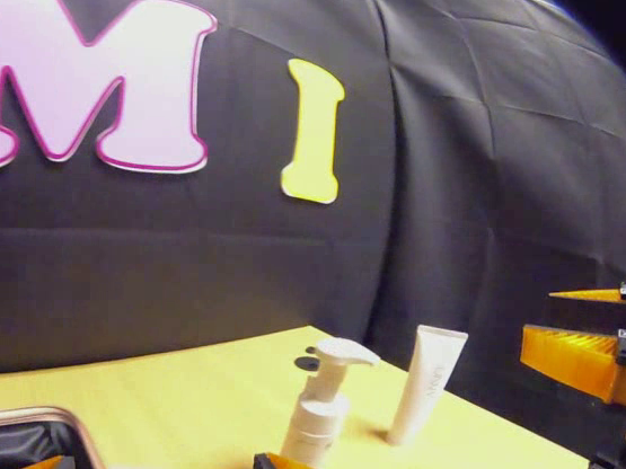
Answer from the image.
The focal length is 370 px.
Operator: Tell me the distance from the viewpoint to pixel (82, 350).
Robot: 420 millimetres
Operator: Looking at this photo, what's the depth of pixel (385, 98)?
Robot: 876 millimetres
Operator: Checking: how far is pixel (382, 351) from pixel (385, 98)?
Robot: 740 millimetres
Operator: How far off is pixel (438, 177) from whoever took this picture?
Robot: 923 millimetres
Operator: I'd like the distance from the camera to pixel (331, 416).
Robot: 266 millimetres
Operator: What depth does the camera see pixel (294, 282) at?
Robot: 694 millimetres
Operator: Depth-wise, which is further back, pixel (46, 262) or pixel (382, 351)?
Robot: Pixel (382, 351)
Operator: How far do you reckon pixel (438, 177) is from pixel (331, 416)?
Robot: 807 millimetres
